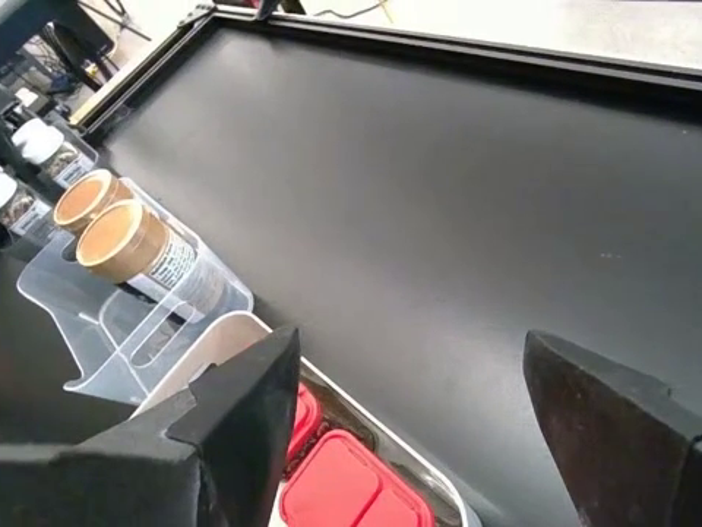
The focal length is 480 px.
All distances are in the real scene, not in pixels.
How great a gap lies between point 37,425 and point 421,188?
41.6cm

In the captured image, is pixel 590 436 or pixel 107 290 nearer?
pixel 590 436

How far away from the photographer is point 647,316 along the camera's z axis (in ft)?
0.86

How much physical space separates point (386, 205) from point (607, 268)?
0.18 meters

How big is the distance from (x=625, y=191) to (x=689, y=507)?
305 millimetres

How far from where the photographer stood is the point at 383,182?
0.42 meters

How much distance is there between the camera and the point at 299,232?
0.44m

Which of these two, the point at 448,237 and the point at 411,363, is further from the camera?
the point at 448,237

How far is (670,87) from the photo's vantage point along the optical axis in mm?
333

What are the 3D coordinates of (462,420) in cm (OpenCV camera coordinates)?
(6.7, 9.4, 27.9)

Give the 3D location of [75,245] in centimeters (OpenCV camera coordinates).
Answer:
(-26.6, -1.8, 46.6)

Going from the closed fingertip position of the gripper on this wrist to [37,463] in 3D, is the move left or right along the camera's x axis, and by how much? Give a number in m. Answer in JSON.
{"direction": "left", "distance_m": 0.038}

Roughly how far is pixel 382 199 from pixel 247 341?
0.18 m

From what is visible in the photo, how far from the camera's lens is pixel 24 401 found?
477mm

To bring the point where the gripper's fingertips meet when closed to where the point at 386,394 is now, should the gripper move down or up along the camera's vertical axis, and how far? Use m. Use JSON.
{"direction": "down", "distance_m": 0.066}

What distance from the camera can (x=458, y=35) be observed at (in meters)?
0.47

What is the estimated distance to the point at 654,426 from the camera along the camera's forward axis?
62 mm

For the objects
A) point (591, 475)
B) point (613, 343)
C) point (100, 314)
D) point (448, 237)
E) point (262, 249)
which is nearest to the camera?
point (591, 475)

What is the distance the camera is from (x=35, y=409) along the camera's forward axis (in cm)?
46.3

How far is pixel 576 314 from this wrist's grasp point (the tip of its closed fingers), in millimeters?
213

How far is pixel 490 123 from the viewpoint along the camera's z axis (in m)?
0.41

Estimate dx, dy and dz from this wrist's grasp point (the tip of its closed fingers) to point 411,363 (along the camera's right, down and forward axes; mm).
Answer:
(26, 47, 206)

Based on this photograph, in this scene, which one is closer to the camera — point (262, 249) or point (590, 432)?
point (590, 432)

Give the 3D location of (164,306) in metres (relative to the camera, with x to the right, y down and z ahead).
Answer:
(-0.129, 0.030, 0.334)

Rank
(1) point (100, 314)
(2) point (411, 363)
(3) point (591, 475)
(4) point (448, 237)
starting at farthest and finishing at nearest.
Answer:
(1) point (100, 314) → (4) point (448, 237) → (2) point (411, 363) → (3) point (591, 475)

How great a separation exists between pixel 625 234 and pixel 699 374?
9.7 centimetres

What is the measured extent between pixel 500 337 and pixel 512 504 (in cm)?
9.6
